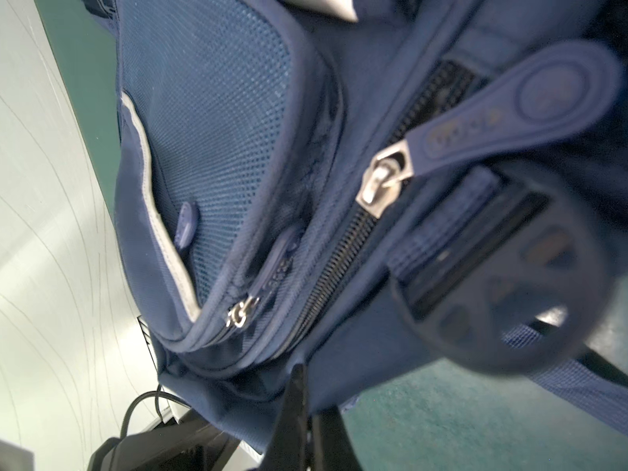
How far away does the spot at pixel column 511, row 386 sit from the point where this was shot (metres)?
0.169 metres
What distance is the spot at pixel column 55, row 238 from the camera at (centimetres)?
46.8 centimetres
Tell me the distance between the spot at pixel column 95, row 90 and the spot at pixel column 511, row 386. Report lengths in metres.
0.570 metres
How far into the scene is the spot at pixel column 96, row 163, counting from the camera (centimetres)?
46.6 centimetres
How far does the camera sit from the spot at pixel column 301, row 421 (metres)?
0.070 metres
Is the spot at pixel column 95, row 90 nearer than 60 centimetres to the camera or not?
Yep
